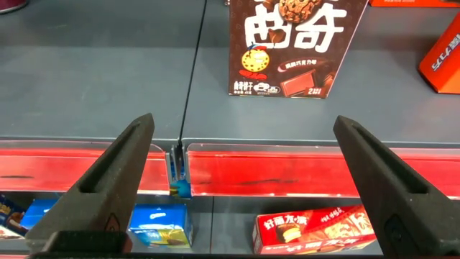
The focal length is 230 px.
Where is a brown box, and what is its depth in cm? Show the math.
Pixel: (291, 34)
Opposite edges: (230, 47), (346, 49)
Size in the image = √((346 - 230)² + (49 - 47)²) = 116 px
Physical size ≈ 10.6 cm
Depth = focal length · physical size / size in the image = 230 · 10.6 / 116 = 21.0 cm
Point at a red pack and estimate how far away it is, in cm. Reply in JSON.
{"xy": [333, 229], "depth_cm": 48.0}
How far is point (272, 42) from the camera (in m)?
0.205
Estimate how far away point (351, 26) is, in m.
0.197
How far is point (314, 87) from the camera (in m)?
0.240
